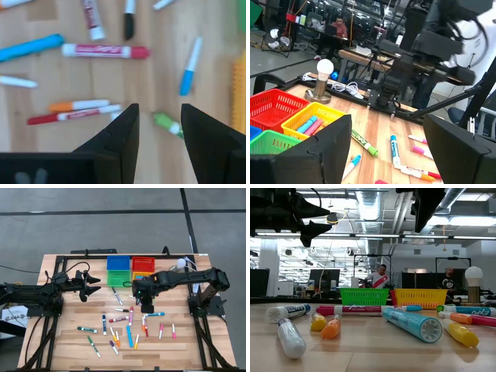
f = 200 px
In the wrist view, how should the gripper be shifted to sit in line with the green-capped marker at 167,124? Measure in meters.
right 0.03, then down 0.11
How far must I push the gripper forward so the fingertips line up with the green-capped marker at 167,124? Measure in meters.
0.14
